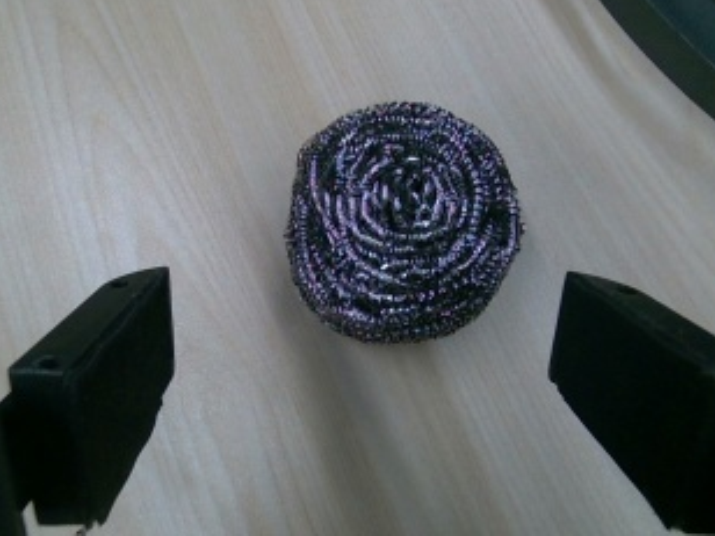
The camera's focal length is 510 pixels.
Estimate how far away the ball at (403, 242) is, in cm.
12.5
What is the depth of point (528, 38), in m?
0.162
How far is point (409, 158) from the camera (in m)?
0.118
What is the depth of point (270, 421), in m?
0.148
